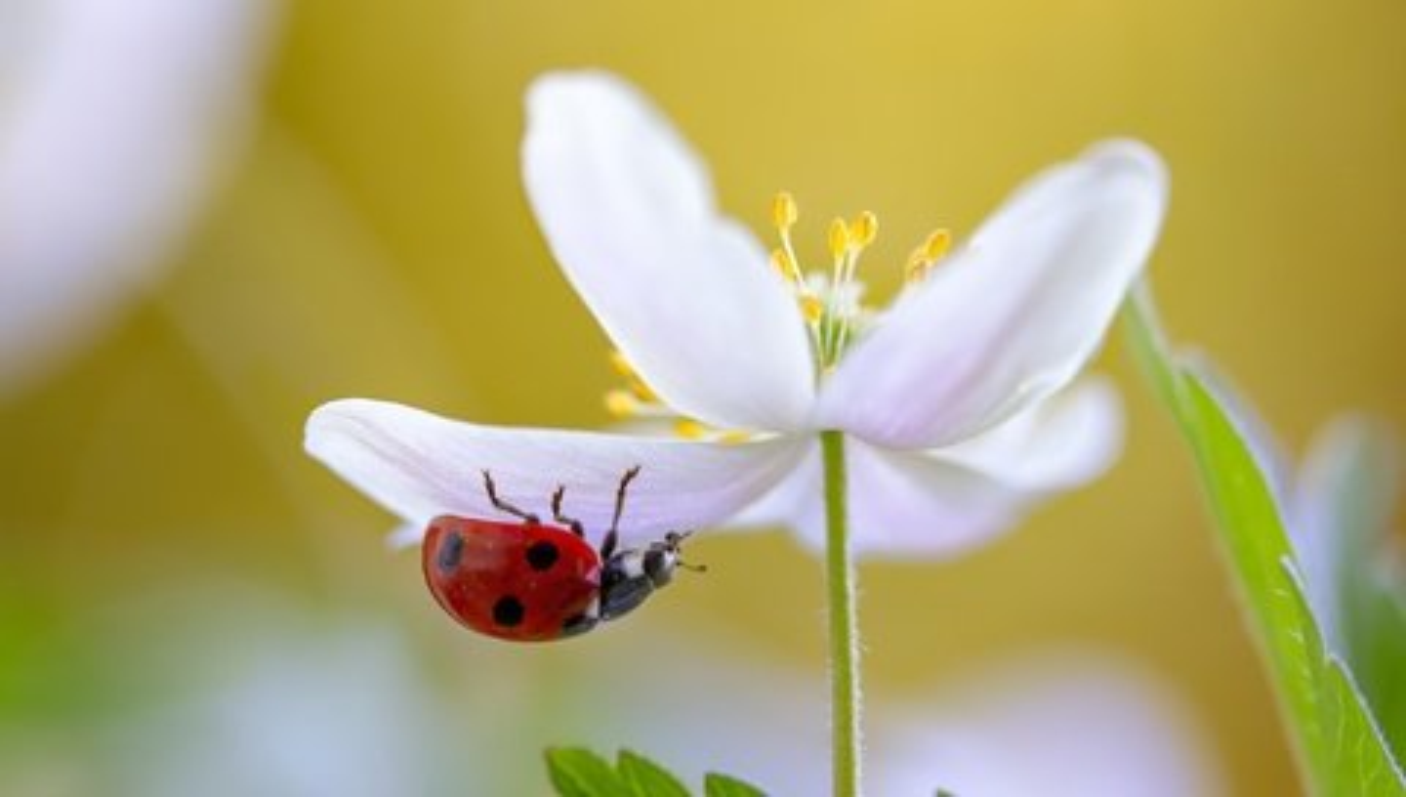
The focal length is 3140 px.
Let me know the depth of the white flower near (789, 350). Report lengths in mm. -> 89 mm.
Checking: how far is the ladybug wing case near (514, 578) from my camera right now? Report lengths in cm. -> 9.4 cm.
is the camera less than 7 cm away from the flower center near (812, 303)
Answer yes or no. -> No.
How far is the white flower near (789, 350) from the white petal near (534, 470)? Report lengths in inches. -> 0.3 in.
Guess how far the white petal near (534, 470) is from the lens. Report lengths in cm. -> 9.1 cm.
